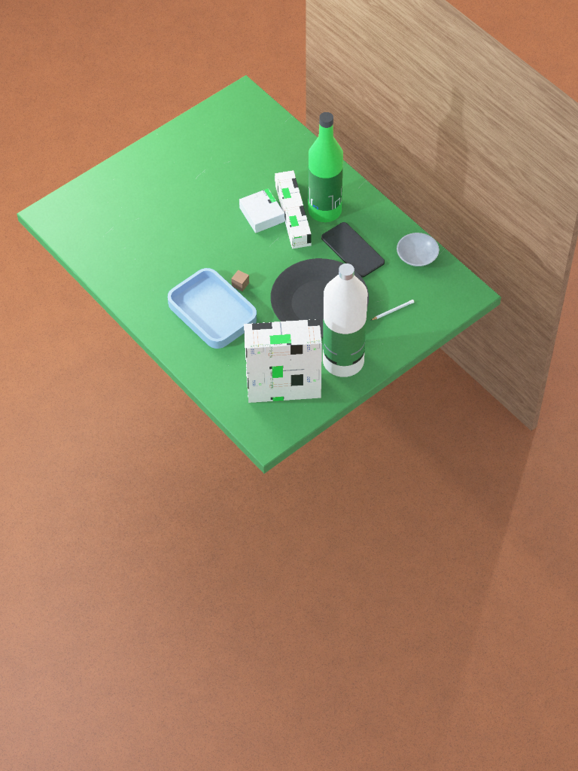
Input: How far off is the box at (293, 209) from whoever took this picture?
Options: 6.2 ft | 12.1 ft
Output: 12.1 ft
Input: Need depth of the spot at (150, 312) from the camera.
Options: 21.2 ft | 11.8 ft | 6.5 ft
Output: 11.8 ft
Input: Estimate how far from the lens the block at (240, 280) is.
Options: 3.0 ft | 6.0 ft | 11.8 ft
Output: 11.8 ft
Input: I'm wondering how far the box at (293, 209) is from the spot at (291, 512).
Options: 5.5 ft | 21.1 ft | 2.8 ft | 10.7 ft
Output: 2.8 ft
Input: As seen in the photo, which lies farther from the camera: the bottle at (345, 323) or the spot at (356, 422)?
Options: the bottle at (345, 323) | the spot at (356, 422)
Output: the spot at (356, 422)
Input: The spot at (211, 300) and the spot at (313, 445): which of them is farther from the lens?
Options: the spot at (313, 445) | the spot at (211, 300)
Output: the spot at (313, 445)
